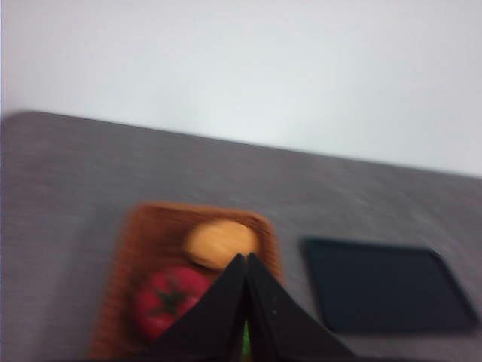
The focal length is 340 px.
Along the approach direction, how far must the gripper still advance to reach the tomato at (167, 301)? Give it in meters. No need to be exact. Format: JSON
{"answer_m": 0.18}
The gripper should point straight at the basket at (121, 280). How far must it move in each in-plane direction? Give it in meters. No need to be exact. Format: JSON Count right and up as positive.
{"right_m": -0.14, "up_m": -0.16}
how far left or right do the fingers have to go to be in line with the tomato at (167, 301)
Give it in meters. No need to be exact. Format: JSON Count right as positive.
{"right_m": -0.08}
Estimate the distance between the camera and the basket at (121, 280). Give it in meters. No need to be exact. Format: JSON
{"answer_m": 0.37}
